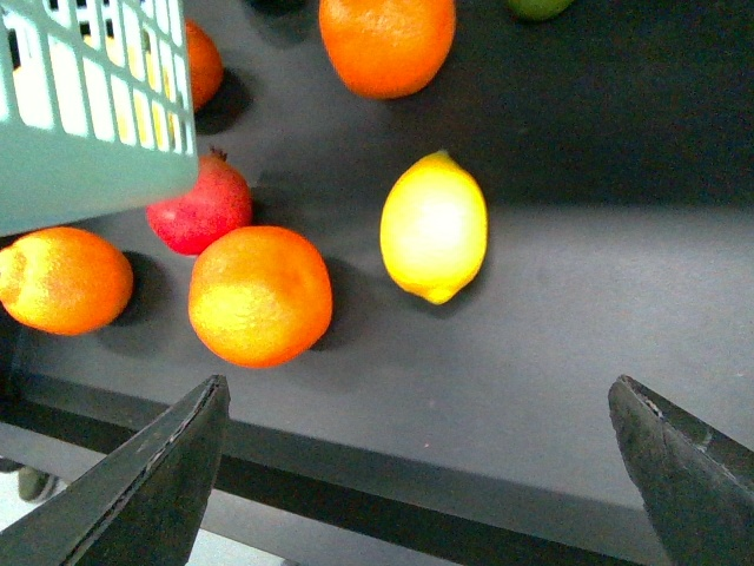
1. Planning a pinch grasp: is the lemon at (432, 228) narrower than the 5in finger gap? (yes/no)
yes
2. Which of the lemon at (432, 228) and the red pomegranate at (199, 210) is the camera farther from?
The red pomegranate is deeper.
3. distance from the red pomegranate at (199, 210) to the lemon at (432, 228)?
I'd say 6.7in.
